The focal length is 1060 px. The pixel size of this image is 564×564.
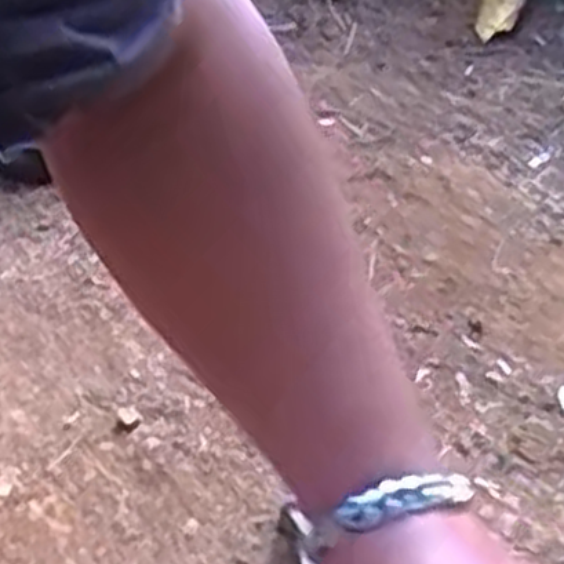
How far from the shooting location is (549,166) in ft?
2.992

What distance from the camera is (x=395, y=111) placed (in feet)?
3.159

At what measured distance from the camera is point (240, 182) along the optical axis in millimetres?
387

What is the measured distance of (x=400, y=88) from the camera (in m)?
0.984

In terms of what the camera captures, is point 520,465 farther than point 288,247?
Yes

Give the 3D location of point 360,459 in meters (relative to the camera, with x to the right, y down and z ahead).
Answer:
(0.029, 0.066, 0.403)

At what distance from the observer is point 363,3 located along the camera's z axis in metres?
1.069

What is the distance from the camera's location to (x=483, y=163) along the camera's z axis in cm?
89.5

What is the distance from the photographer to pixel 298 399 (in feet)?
1.342

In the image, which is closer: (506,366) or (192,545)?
(192,545)

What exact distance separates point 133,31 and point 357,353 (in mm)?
158

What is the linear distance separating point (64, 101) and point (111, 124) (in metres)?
0.115

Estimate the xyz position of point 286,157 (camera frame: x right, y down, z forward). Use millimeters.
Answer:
(1, -44, 374)

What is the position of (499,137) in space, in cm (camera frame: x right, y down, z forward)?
(19.3, -12.8, 93.3)

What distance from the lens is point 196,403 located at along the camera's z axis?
679mm

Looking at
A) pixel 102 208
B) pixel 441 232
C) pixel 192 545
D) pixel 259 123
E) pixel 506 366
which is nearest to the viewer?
pixel 259 123

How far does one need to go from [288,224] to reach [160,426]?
0.996 feet

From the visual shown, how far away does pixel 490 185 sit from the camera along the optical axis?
865 mm

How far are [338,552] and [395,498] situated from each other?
0.028 metres

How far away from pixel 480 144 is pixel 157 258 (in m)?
0.565

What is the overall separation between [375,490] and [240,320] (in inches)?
3.18

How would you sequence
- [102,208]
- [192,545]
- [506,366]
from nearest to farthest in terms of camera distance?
[102,208] → [192,545] → [506,366]

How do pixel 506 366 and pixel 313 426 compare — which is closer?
pixel 313 426
